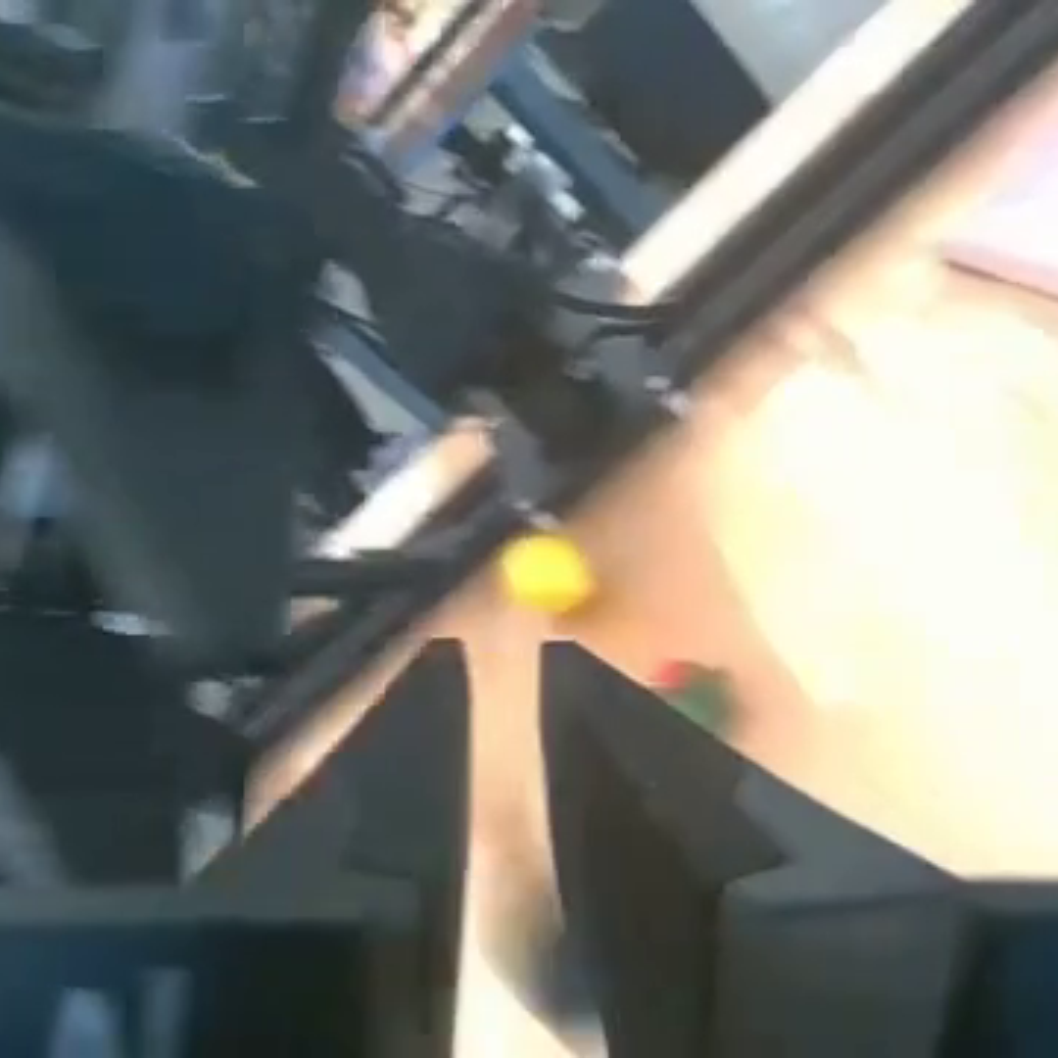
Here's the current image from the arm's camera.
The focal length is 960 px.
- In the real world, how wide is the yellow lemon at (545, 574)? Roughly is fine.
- Approx. 5cm
